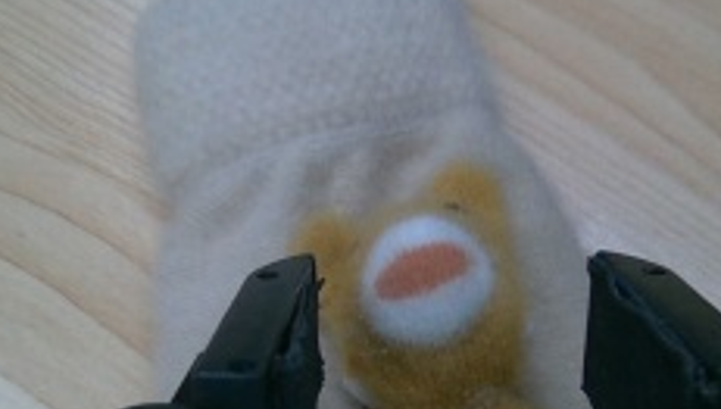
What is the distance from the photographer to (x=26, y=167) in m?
0.16

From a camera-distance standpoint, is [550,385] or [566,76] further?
[566,76]

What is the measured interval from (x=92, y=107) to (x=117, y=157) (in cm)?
1.5

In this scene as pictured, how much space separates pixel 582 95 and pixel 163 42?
0.315ft

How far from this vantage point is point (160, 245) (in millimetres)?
145

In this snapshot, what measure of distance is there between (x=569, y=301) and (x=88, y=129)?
113mm

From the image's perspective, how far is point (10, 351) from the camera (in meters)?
0.14

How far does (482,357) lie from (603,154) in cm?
6.3

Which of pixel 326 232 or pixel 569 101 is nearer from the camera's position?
pixel 326 232

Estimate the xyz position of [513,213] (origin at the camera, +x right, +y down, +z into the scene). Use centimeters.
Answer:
(3.1, 0.2, 13.4)

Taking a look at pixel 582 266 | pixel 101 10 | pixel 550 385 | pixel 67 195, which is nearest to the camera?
pixel 550 385

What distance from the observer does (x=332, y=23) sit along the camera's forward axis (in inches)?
5.97

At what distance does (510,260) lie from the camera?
0.12m

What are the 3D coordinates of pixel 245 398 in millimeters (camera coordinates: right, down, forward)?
(-12, 20, 68)

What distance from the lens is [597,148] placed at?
15.4 cm

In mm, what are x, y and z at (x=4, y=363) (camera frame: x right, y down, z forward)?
(-71, 32, 136)

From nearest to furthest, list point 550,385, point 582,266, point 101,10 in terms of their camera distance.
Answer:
point 550,385 < point 582,266 < point 101,10

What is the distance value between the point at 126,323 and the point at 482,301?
73 millimetres

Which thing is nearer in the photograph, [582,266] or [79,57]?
[582,266]

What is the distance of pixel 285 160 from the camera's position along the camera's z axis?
0.459 ft

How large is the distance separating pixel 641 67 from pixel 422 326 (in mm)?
91

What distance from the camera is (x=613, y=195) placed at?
14.8cm

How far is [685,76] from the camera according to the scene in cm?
16.1
